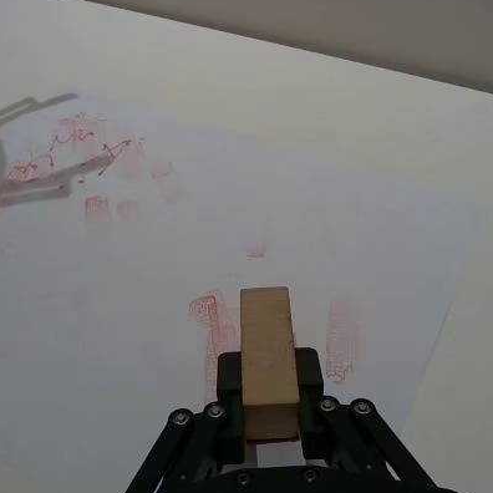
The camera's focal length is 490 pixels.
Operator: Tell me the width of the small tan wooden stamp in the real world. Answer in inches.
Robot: 0.7 inches
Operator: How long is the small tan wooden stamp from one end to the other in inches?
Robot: 2.0 inches
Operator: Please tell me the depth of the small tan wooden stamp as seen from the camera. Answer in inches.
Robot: 6.5 inches
